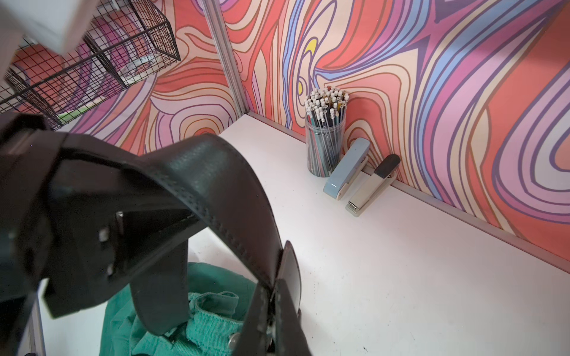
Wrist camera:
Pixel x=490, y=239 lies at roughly 37.1 cm from the camera.
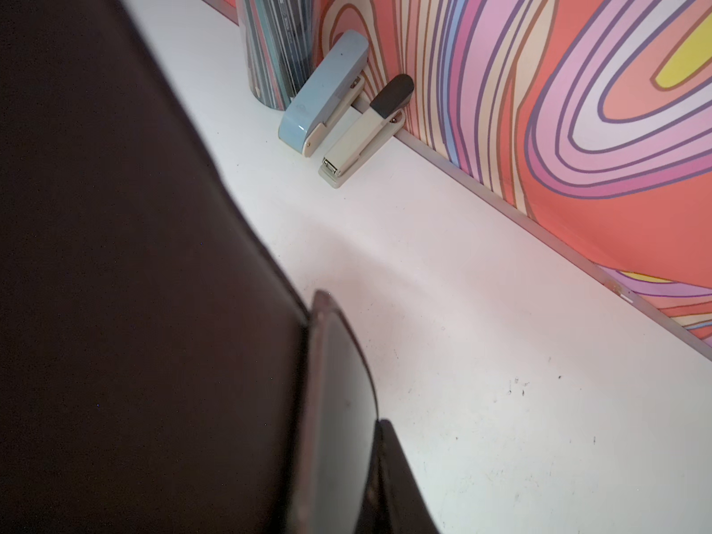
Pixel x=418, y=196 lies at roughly 39.8 cm from the camera.
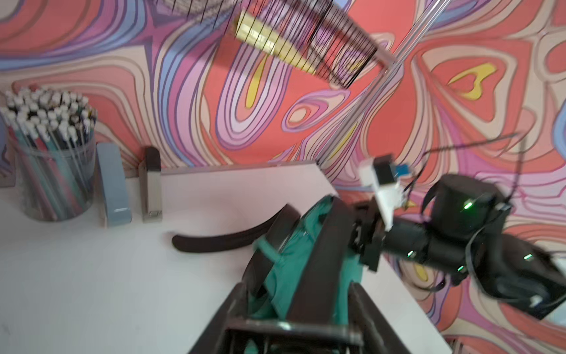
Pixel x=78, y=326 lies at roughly 32.3 cm from the camera.
